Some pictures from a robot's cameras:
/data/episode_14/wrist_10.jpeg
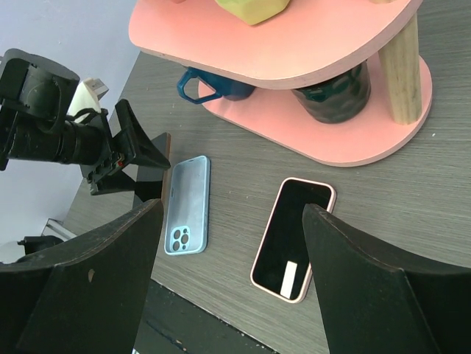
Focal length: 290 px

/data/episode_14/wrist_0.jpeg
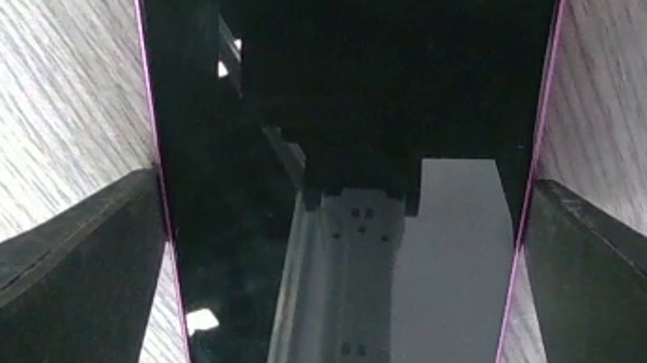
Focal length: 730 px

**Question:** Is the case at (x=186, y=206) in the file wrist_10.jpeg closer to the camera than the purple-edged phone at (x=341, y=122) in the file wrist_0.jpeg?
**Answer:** No

